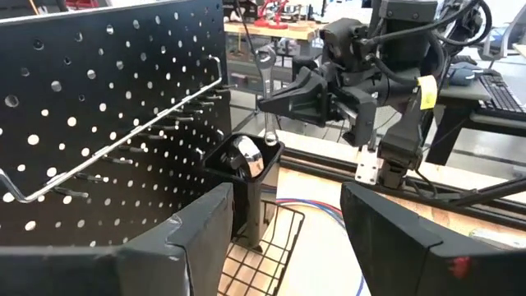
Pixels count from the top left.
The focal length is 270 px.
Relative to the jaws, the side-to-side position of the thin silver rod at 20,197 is 15.5cm left.
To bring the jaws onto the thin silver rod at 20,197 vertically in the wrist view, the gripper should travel 2.4cm down.
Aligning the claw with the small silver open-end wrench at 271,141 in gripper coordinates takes 0.3cm left and 5.3cm down.
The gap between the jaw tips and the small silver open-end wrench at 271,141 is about 24.5cm.
